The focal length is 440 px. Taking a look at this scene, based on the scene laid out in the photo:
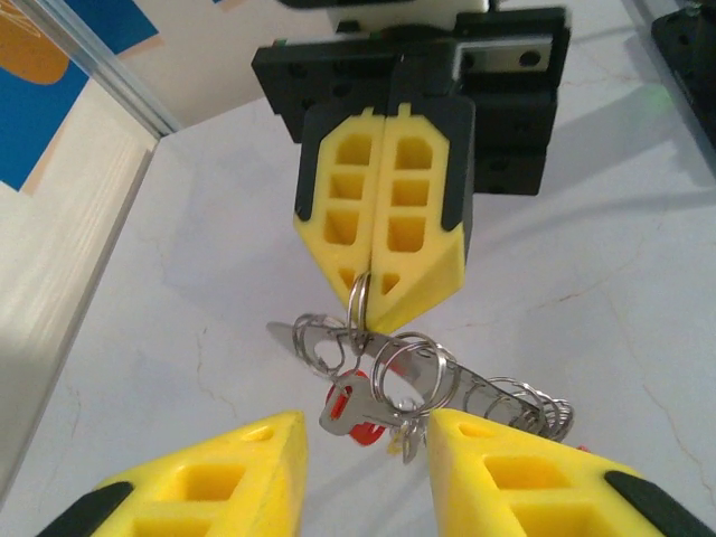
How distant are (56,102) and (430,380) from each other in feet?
2.467

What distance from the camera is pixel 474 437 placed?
2.97 inches

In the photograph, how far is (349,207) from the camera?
5.21 inches

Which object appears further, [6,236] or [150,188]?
[150,188]

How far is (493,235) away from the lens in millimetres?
385

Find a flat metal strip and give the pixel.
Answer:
(470, 375)

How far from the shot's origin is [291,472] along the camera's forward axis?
0.254ft

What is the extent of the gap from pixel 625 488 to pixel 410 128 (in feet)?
0.336

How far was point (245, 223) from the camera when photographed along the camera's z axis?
1.784ft

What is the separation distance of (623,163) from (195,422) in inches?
17.62

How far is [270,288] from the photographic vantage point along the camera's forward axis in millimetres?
467

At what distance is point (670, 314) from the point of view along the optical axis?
293mm

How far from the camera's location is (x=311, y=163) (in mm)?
137

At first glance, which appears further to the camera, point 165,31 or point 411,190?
point 165,31

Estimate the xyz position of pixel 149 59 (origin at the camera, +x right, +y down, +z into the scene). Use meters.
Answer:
(-0.344, -0.342, 0.717)

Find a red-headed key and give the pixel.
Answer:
(368,433)

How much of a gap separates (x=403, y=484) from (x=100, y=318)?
459 millimetres

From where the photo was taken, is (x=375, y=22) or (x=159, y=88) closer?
(x=375, y=22)

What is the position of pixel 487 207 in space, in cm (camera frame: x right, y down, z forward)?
(11.8, -5.5, 40.3)
